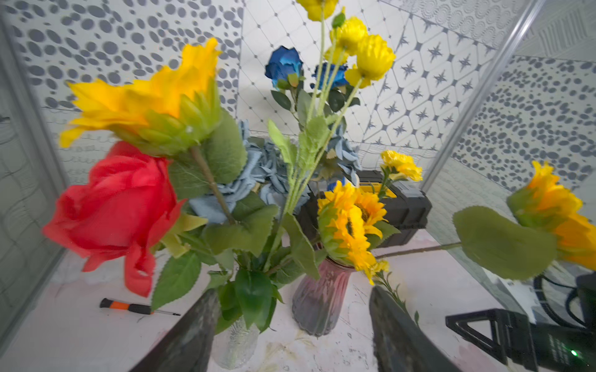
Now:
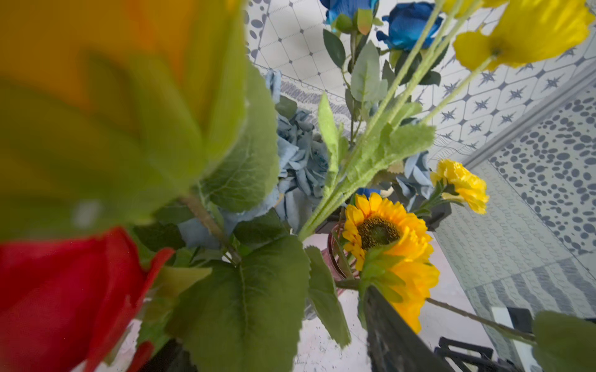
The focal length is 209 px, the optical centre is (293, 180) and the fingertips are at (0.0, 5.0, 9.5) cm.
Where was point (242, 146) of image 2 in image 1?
[224, 144]
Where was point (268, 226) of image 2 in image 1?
[253, 204]
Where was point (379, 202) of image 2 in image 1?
[342, 192]
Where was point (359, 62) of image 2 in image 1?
[300, 103]
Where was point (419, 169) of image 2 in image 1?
[346, 152]
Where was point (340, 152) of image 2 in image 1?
[290, 152]
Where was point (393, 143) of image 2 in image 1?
[309, 130]
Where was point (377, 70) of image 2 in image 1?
[313, 105]
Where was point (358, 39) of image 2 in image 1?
[296, 91]
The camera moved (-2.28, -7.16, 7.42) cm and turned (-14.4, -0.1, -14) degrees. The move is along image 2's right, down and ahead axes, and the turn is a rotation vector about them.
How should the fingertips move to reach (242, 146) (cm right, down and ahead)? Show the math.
Same point in image 1: (224, 144)
Lens distortion: small
With the camera's turn undone = (224, 144) rotated by (14.4, 0.1, 14) degrees = (237, 69)
Parallax in y = 69 - 146 = -77 px
Pixels from centre = 69 - 180 = -111 px
Depth = (focal length * move down - pixels from centre * move ahead) / parallax = (209 * (-7.16) - (-111) * 7.42) / (-77) = (-1496.44 - (-823.62)) / (-77) = -672.82 / (-77) = 8.7 cm
Right of the camera = (x - centre x) * depth / focal length = (242 - 293) * 8.7 / 209 = -2.1 cm
Down from the camera = (y - centre y) * depth / focal length = (146 - 180) * 8.7 / 209 = -1.4 cm
Offset = (right, down, depth) - fingertips = (-2.1, -1.4, 8.7) - (0.0, 5.0, 9.5) = (-2.1, -6.4, -0.8) cm
Would the fingertips close on that exact spot? no
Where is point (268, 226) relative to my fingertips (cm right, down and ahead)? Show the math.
Same point in image 1: (253, 204)
Lens distortion: small
With the camera's turn undone = (253, 204) rotated by (14.4, 0.1, 14) degrees = (255, 141)
Parallax in y = 141 - 226 = -85 px
Pixels from centre = 141 - 180 = -39 px
Depth = (focal length * move down - pixels from centre * move ahead) / parallax = (209 * (-7.16) - (-39) * 7.42) / (-85) = (-1496.44 - (-289.38)) / (-85) = -1207.06 / (-85) = 14.2 cm
Right of the camera: about -1.7 cm
Down from the camera: about 2.9 cm
Offset = (right, down, depth) - fingertips = (-1.7, 2.9, 14.2) - (0.0, 5.0, 9.5) = (-1.7, -2.1, 4.7) cm
Would the fingertips close on that exact spot? no
